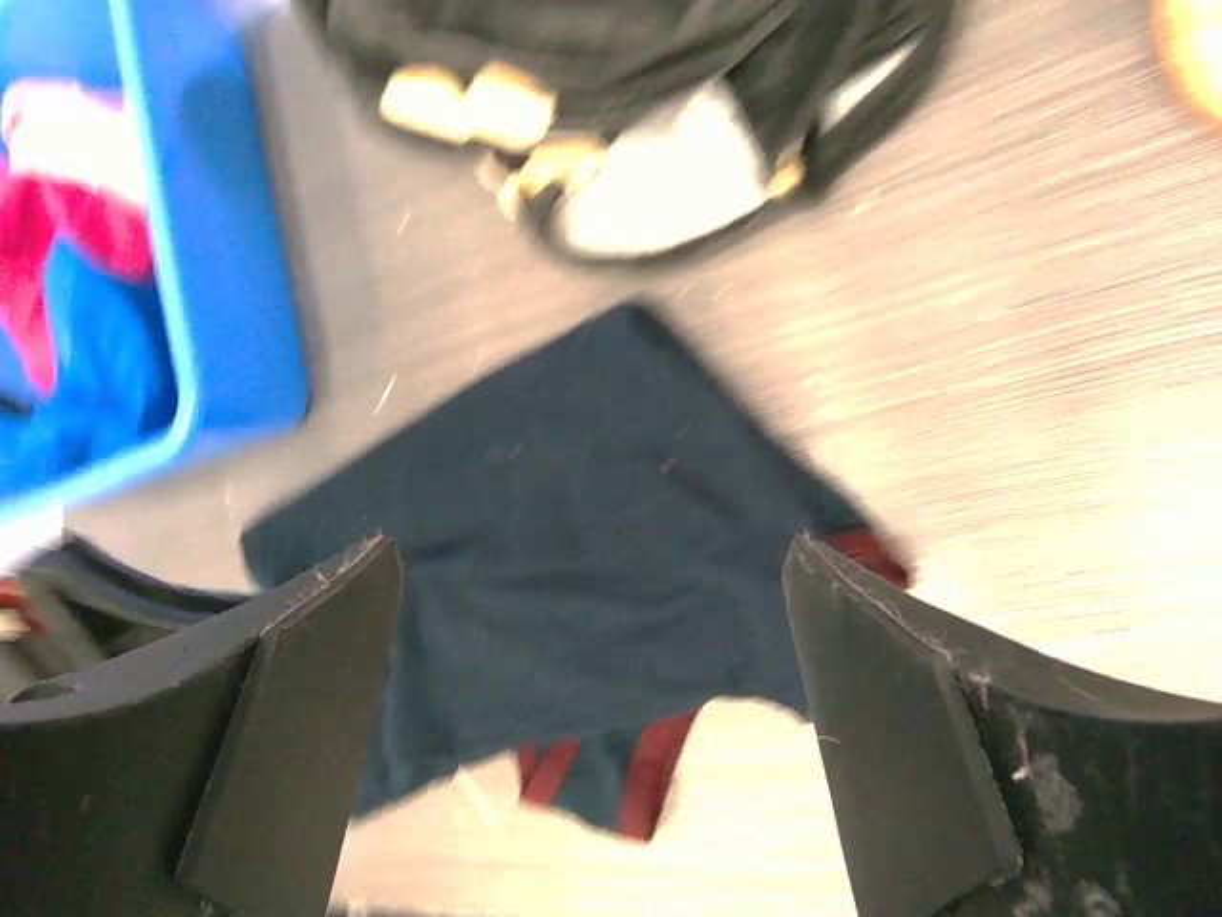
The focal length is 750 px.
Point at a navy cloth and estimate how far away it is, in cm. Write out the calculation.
Pixel: (592, 514)
Edge pixels: (484, 380), (635, 723)
Size in pixels = sqrt((635 - 484)^2 + (723 - 380)^2) = 375 px
Actual size ≈ 23.8 cm
Distance from the camera = focal length * actual size / size in pixels = 750 * 23.8 / 375 = 47.6 cm
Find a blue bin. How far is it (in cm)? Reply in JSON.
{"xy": [176, 52], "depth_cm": 51.3}
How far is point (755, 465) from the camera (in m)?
0.404
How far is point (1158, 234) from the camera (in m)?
0.344
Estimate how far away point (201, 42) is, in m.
0.541
